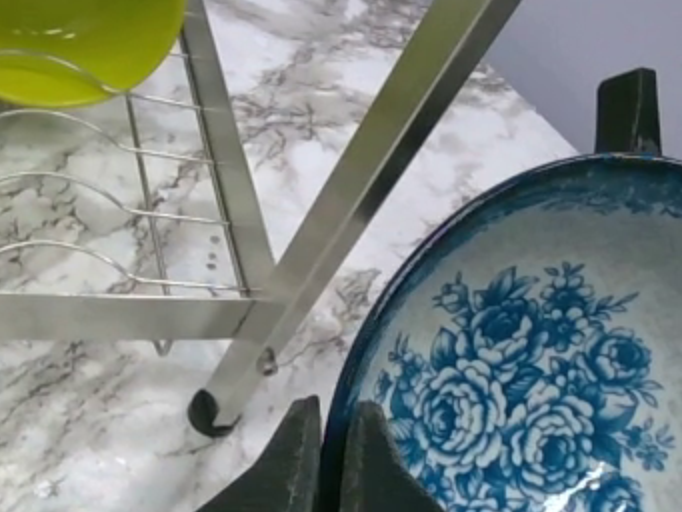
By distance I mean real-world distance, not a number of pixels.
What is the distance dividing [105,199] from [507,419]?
11.73 inches

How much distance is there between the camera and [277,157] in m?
0.493

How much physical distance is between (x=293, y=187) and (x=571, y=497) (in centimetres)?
33.7

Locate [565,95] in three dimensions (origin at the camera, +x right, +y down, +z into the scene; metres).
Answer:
(0.197, -0.141, 0.693)

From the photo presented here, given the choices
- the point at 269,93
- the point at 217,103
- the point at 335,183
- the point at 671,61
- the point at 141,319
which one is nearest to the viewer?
the point at 335,183

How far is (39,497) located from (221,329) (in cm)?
9.6

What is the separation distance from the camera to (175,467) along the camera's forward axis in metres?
0.335

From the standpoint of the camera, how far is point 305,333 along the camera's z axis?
415 mm

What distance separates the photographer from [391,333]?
0.148 metres

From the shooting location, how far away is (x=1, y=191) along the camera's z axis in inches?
15.14

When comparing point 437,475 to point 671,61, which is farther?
point 671,61

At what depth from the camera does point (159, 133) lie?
0.458m

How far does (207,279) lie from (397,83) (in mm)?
209

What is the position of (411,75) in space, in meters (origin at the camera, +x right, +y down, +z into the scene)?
(0.020, -0.050, 0.223)

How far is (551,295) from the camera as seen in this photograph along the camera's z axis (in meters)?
0.162

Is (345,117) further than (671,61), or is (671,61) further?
(671,61)

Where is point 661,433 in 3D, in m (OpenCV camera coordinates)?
(0.072, 0.040, 0.171)

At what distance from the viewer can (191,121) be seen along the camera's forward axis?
478 mm

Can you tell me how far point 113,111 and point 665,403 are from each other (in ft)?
1.192

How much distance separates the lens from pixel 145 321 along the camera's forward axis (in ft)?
0.982

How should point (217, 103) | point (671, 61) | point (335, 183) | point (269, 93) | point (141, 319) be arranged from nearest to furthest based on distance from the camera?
point (335, 183) < point (141, 319) < point (217, 103) < point (269, 93) < point (671, 61)

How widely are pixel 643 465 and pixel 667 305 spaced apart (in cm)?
3.7

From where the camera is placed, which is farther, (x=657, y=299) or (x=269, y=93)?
(x=269, y=93)
